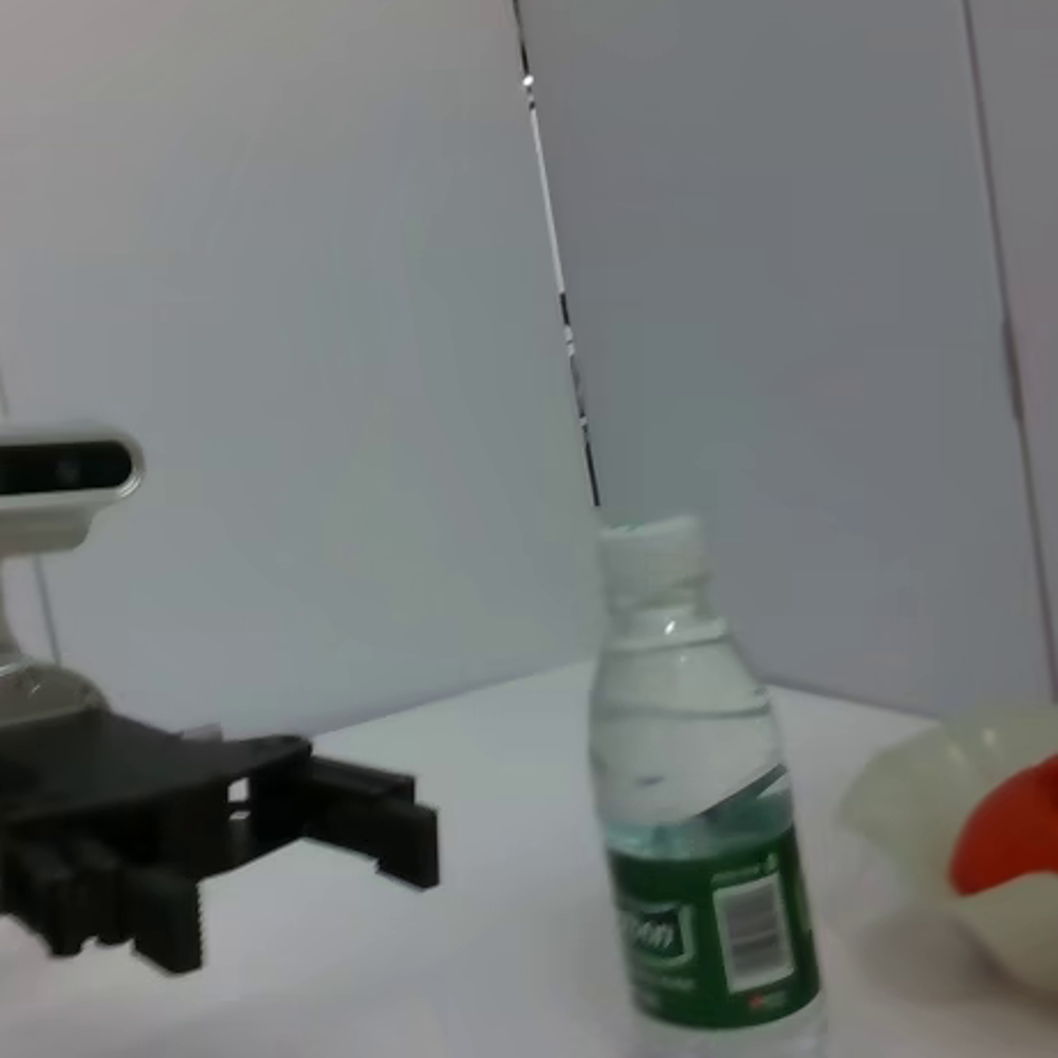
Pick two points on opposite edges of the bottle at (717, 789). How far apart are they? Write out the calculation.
Real size ~ 5.8 cm
Edges: (596, 809), (787, 779)
Size in the image = sqrt((787 - 596)**2 + (809 - 779)**2) = 193 px
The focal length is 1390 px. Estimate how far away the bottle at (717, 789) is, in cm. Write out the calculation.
Distance from the camera = focal length * real size / size in the image = 1390 * 5.8 / 193 = 41.8 cm
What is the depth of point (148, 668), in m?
0.922
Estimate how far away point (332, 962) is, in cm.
57.7
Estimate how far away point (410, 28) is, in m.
0.972
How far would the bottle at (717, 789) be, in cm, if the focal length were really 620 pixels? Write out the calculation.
Distance from the camera = focal length * real size / size in the image = 620 * 5.8 / 193 = 18.6 cm
